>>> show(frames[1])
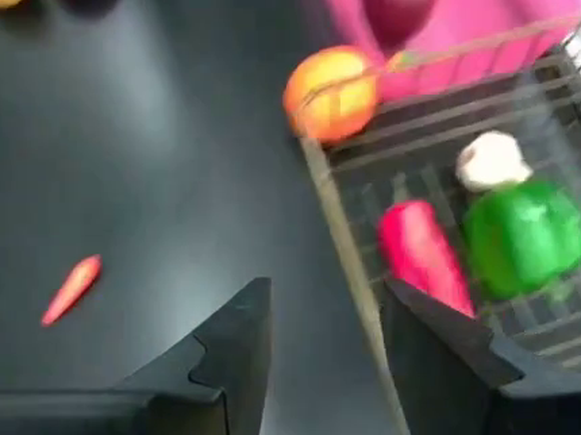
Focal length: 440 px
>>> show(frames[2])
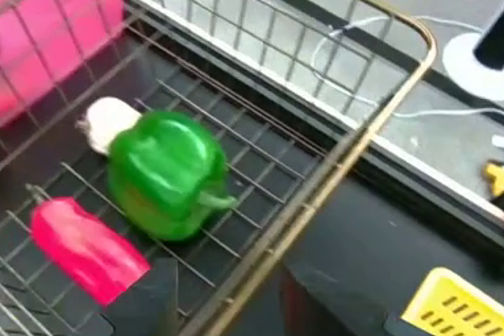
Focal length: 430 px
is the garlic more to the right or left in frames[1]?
right
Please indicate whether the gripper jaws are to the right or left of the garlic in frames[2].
right
